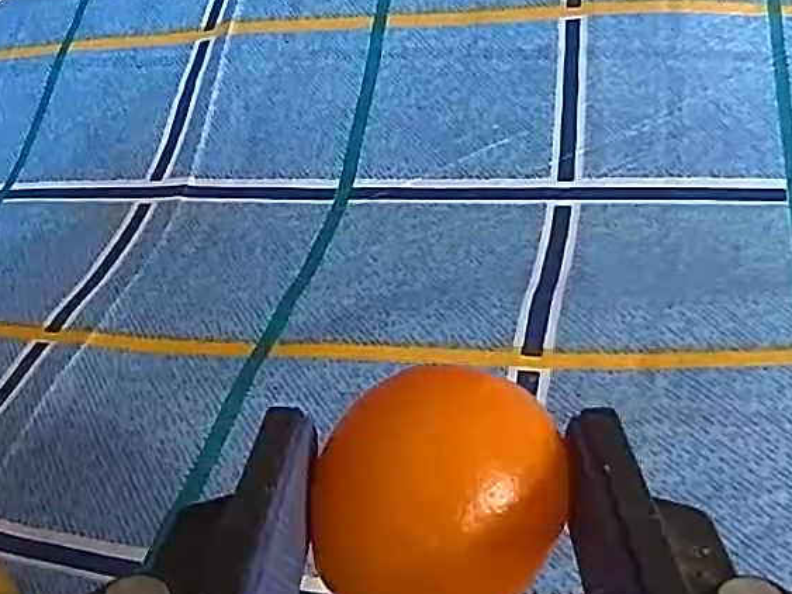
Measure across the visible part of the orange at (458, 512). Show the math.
Physical span ≈ 3.3 cm
Edge pixels: (329, 440), (542, 560)
Span in pixels = √((542 − 329)² + (560 − 440)²) = 244 px
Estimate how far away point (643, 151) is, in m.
0.292
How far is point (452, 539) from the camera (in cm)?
10.5
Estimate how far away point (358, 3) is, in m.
0.348
